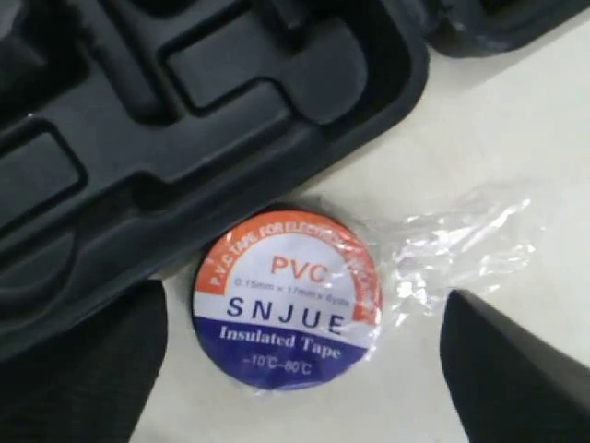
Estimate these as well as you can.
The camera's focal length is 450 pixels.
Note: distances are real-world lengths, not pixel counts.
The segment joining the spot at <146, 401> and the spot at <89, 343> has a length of 0.03 metres.
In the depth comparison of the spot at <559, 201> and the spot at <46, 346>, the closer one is the spot at <46, 346>.
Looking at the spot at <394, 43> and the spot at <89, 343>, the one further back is the spot at <394, 43>.
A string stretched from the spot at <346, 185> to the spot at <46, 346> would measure 0.09 metres.
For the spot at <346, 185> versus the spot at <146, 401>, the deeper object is the spot at <346, 185>.
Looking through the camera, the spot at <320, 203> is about 0.14 metres away.
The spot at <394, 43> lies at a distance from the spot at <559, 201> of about 0.08 metres.
